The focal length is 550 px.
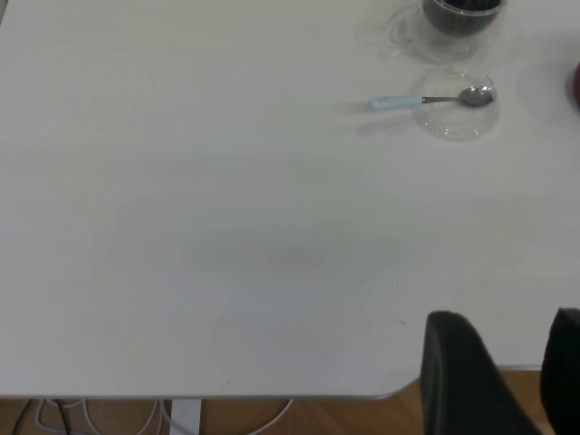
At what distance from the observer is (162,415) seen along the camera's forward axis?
3.551ft

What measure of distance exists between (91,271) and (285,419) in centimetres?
67.3

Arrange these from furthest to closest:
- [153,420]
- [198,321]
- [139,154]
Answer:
[153,420] > [139,154] > [198,321]

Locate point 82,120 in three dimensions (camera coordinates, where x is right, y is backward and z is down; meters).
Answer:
(-0.209, -0.548, -0.101)

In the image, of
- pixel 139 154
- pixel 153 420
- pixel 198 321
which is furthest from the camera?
pixel 153 420

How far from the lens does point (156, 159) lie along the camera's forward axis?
533 millimetres

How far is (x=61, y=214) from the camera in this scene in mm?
506

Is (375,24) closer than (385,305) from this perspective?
No

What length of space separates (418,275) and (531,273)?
0.325 ft

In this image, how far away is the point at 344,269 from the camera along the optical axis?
48.9cm

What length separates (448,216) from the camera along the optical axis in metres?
0.51

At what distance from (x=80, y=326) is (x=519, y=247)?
386 millimetres

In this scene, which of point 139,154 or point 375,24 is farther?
point 375,24

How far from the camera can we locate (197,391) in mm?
446

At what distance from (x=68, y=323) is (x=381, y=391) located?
10.36 inches

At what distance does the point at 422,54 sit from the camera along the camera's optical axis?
591 mm

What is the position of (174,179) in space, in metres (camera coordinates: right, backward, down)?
(-0.115, -0.524, -0.042)

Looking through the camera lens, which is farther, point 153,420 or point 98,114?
point 153,420

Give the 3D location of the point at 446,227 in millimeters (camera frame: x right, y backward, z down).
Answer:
(137, -508, 4)

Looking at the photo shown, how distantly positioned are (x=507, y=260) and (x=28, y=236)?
1.392 feet

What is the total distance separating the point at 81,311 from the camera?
0.47 metres

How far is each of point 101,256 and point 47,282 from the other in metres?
0.05

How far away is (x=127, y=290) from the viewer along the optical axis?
0.48m
